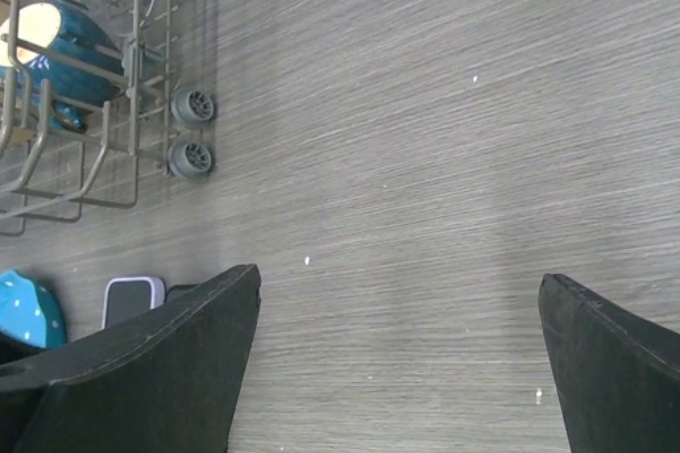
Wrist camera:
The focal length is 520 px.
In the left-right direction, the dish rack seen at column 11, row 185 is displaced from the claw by 257 mm left.
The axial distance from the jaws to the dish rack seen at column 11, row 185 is 150 mm.
